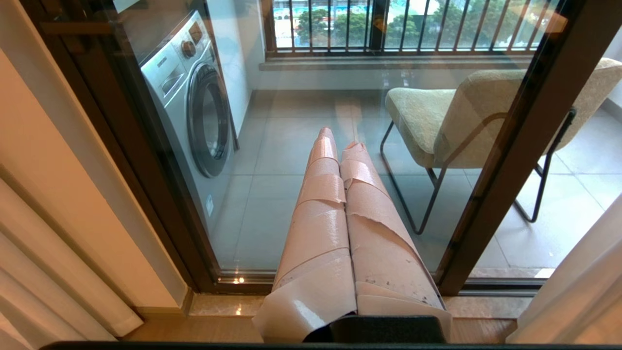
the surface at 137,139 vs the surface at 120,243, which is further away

The surface at 120,243, it's more distant.

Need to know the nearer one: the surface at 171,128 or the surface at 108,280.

Closer: the surface at 171,128

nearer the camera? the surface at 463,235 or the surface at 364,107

the surface at 364,107

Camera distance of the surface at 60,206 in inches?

Approximately 30.5 inches.

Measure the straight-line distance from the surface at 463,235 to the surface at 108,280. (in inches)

About 45.6 inches, straight-line.

